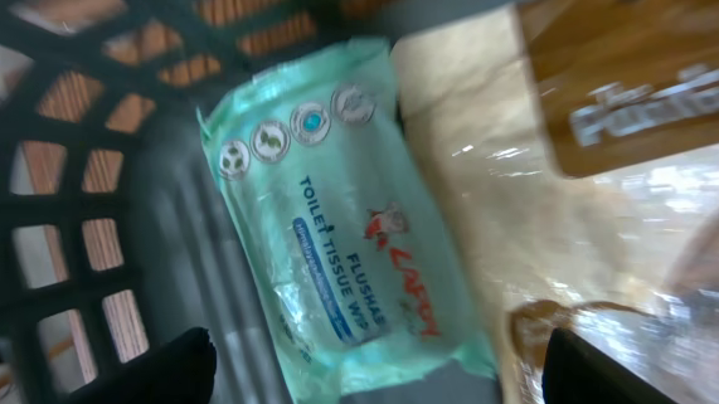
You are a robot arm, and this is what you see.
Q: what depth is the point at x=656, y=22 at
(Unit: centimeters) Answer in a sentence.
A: In camera coordinates, the point at x=656, y=22 has a depth of 11.7 cm.
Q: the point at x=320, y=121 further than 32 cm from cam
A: no
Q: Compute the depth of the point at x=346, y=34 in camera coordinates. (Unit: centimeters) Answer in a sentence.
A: The camera sees the point at x=346, y=34 at a depth of 14.3 cm.
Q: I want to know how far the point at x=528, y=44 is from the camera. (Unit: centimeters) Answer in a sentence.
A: The distance between the lens and the point at x=528, y=44 is 13.0 cm.
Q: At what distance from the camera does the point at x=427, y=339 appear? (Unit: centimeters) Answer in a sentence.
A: The distance between the lens and the point at x=427, y=339 is 13.2 cm.
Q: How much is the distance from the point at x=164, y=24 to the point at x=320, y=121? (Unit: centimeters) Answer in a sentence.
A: Between the point at x=164, y=24 and the point at x=320, y=121, the distance is 5.3 cm.
